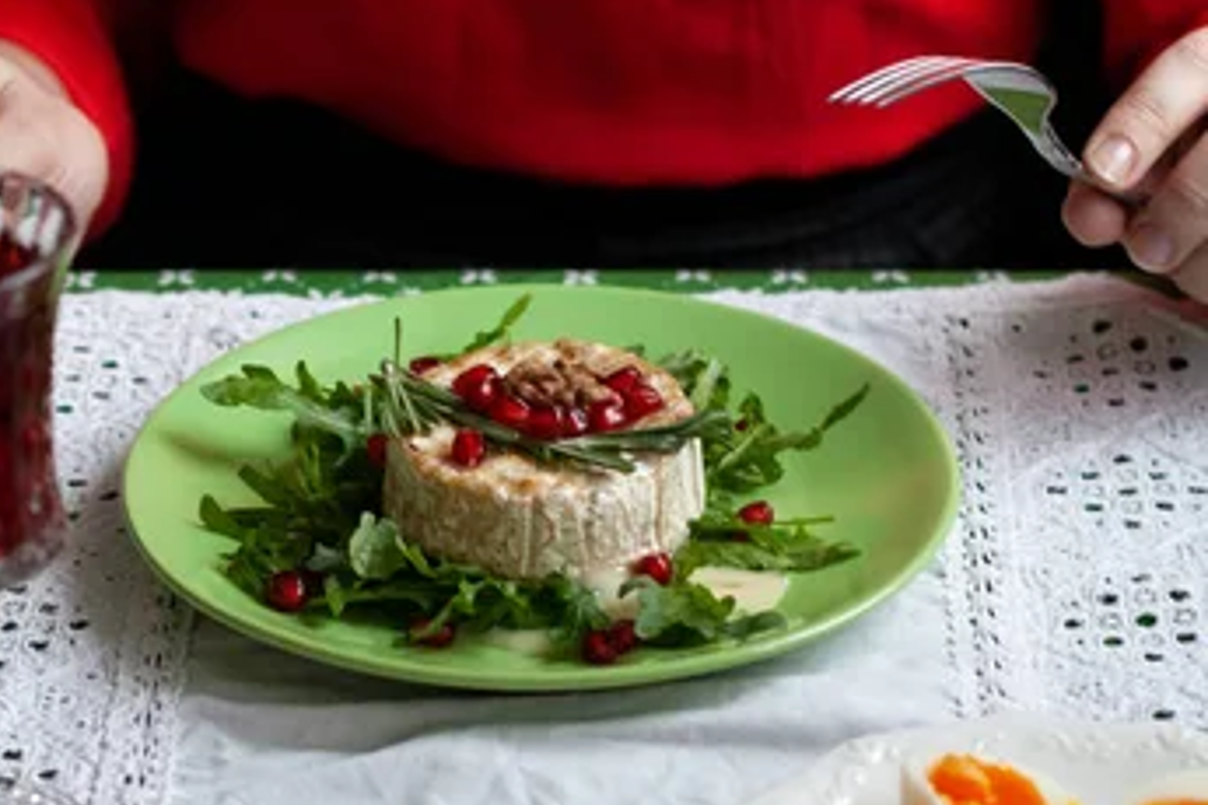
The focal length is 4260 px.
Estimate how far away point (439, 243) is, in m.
1.62
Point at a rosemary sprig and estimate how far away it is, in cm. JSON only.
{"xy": [579, 453], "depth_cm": 120.0}
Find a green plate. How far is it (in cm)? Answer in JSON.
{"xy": [761, 351], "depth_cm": 133.3}
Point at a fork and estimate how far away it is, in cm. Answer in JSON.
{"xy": [996, 92], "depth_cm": 132.5}
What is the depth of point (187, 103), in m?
1.71
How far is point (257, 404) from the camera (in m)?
1.28
